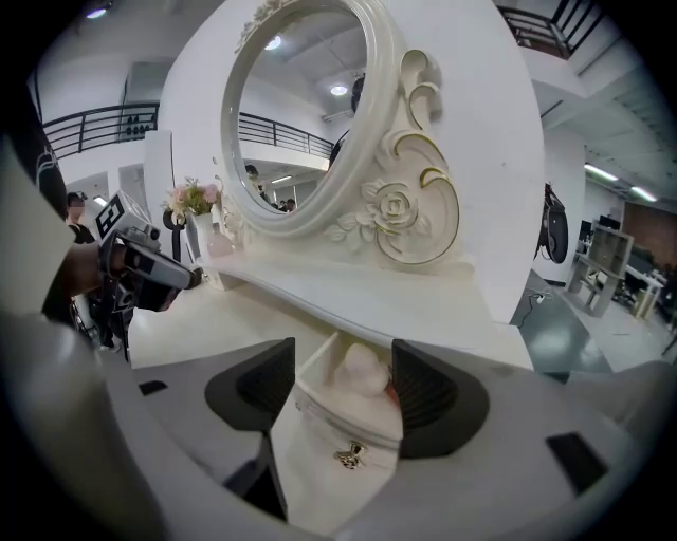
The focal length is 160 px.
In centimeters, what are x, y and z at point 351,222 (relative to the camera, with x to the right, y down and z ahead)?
(1.7, -7.0, 25.4)

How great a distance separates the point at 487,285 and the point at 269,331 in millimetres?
370

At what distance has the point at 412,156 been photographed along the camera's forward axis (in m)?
0.17

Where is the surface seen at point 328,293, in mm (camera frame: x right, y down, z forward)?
(-17, 36, 207)

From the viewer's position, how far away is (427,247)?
0.659 ft

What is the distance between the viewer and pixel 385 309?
0.17 m

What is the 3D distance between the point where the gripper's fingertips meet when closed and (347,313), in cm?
6.1

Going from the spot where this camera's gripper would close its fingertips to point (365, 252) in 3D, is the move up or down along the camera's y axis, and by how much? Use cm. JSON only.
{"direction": "up", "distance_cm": 7.5}

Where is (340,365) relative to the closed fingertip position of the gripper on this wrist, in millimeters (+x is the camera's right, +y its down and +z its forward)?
(6, 75, 79)

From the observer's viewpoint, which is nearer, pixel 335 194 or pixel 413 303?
pixel 413 303

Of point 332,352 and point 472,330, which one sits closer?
point 472,330

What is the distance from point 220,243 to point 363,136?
0.49 meters

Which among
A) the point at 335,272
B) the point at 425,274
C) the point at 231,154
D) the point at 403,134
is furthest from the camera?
the point at 231,154

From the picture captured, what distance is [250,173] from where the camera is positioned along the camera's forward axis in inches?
16.36

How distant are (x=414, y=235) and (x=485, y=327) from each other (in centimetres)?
13.9

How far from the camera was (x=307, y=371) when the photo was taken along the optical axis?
13.0cm

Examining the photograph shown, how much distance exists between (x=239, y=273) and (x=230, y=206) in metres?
0.28

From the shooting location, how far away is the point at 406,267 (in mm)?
229

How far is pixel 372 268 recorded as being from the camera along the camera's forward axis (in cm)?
26.2

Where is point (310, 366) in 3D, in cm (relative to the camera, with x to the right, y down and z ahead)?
(-2.9, 9.5, 13.4)

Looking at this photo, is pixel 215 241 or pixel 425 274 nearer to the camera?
pixel 425 274

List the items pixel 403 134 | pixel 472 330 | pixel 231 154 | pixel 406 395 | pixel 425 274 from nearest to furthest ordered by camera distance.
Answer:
pixel 406 395
pixel 472 330
pixel 403 134
pixel 425 274
pixel 231 154

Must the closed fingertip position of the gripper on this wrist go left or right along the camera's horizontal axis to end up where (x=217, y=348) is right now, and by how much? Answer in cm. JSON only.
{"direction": "left", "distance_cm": 21.0}

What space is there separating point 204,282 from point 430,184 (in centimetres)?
70.4

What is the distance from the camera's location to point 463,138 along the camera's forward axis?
0.14 meters

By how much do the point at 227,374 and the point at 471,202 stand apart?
0.27m

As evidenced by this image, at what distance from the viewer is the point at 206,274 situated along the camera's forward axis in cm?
42.3
